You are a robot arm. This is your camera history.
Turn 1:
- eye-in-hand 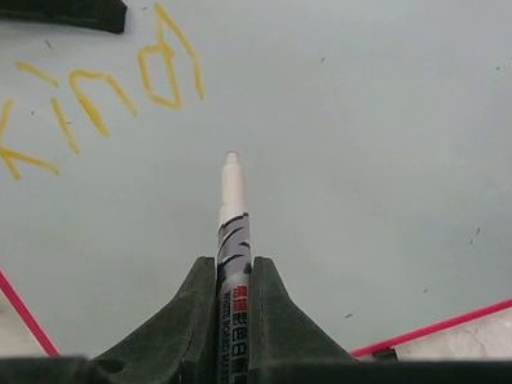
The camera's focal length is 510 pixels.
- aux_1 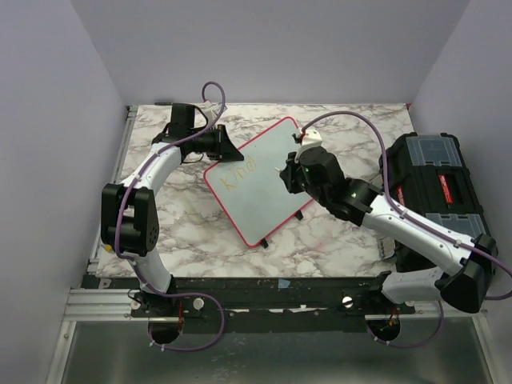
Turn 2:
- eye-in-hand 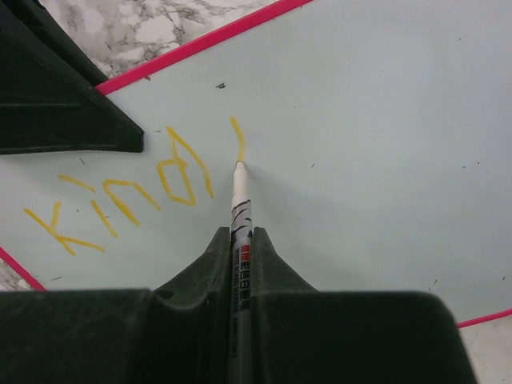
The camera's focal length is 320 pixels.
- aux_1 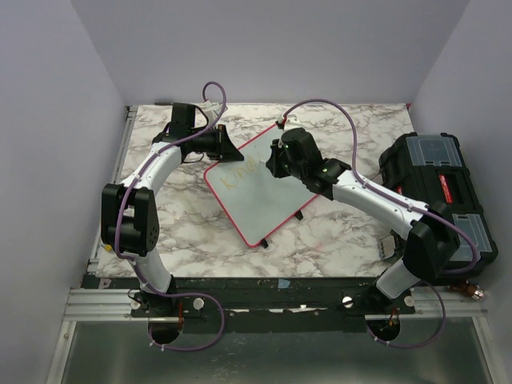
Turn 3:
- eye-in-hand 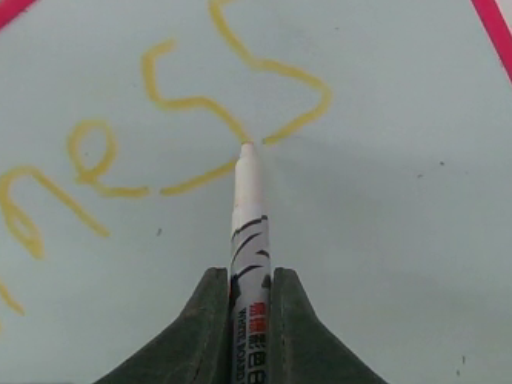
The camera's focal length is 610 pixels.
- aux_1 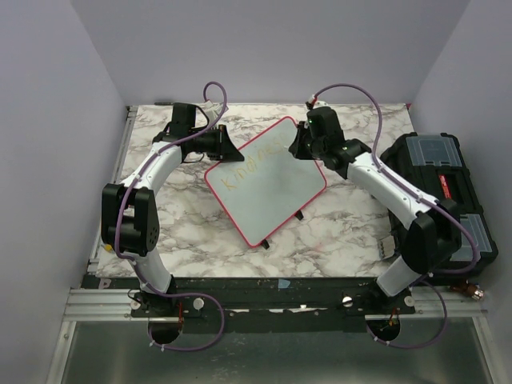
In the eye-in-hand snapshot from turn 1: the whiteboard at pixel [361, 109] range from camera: 27cm
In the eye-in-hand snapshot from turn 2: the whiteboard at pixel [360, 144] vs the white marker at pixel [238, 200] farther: The whiteboard
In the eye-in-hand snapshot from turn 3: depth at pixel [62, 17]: 18cm
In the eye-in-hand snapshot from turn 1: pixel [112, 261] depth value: 29cm
